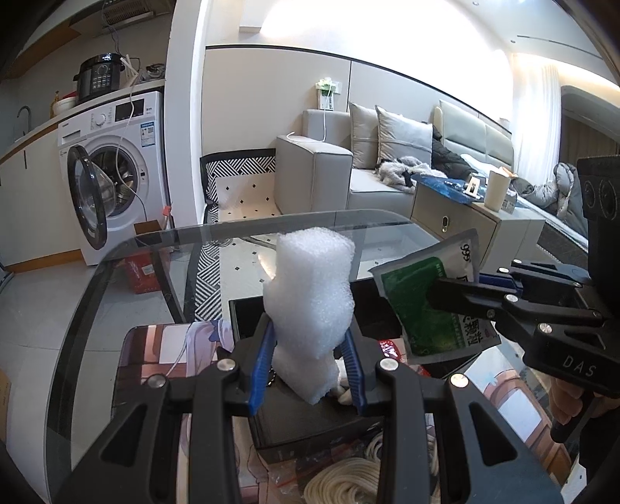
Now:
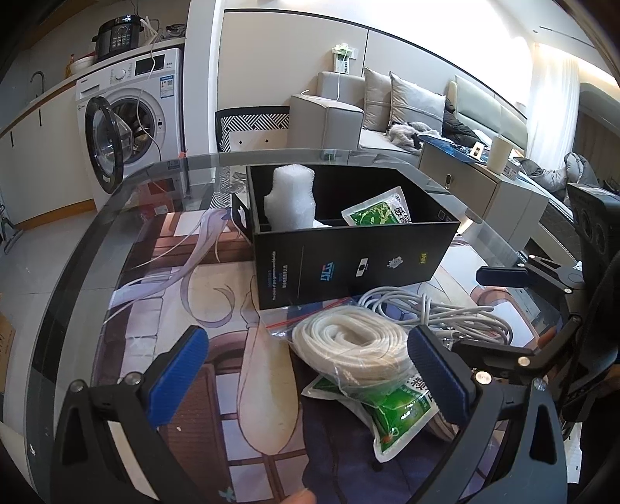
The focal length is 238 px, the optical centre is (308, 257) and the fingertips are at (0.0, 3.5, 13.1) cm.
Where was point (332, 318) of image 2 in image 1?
[343, 478]
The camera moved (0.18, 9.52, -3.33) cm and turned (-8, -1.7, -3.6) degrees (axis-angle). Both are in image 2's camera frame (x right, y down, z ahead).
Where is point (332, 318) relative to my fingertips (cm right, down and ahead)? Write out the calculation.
In image 1: (343, 478)
Lens distortion: too large to triangulate
Depth ≈ 16.2 cm
Right of the camera = (x - centre x) * depth / focal length = (332 - 308) * 16.2 / 238 = 1.6 cm
Down from the camera = (y - centre y) * depth / focal length = (318 - 257) * 16.2 / 238 = 4.2 cm
Offset = (right, down, depth) - fingertips = (1.6, 4.2, 16.2) - (0.0, 3.5, 13.1) = (1.6, 0.7, 3.1) cm
Between the fingers? no
